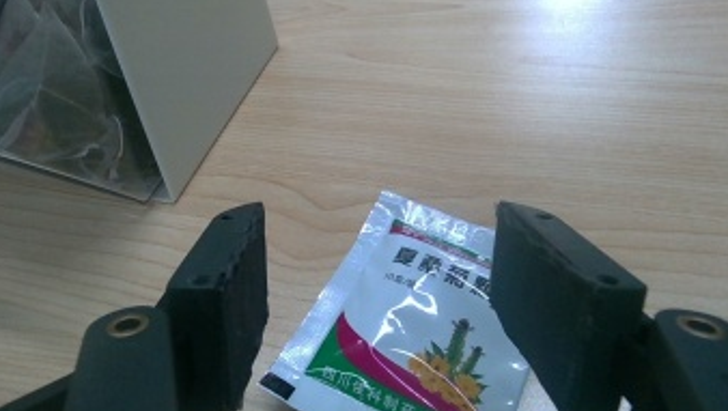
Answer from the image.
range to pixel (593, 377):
7.3 centimetres
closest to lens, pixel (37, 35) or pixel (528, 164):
pixel (37, 35)
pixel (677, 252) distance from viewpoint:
16.1 centimetres
